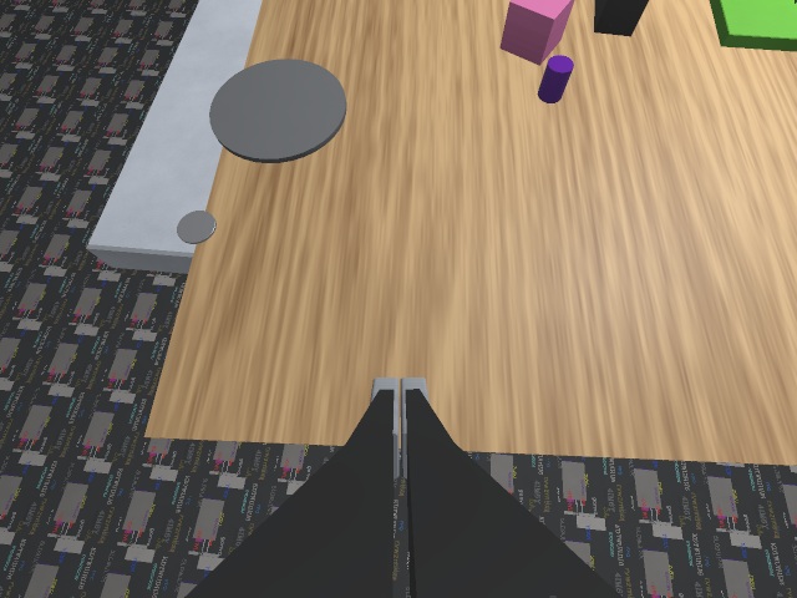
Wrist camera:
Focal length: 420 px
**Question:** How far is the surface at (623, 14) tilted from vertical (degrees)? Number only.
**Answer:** 0

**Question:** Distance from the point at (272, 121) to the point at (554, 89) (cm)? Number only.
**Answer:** 19

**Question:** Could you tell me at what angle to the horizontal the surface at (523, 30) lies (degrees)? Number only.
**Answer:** 90

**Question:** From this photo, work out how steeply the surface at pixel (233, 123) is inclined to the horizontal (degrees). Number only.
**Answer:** 0

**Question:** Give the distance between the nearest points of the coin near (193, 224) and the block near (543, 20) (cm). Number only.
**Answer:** 24

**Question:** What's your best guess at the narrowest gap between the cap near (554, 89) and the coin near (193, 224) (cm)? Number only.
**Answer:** 23

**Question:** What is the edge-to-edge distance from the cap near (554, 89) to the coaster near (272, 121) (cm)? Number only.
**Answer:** 13

